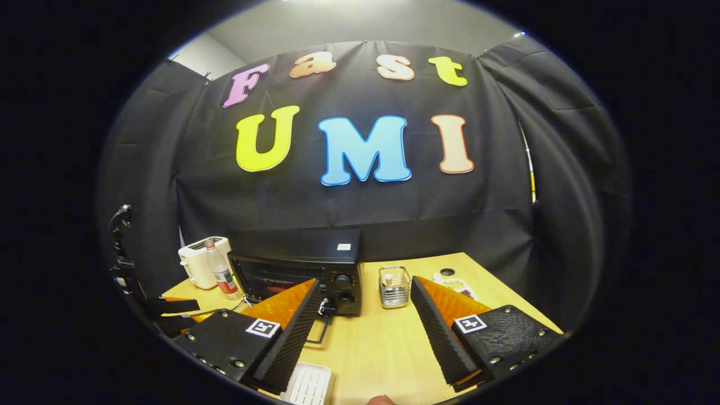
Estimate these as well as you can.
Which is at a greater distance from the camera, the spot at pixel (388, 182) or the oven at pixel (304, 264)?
spot at pixel (388, 182)

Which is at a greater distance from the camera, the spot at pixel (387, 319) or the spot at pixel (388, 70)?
spot at pixel (388, 70)

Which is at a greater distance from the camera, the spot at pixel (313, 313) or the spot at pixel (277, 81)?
spot at pixel (277, 81)

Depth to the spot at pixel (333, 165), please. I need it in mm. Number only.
691

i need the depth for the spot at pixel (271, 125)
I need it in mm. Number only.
679

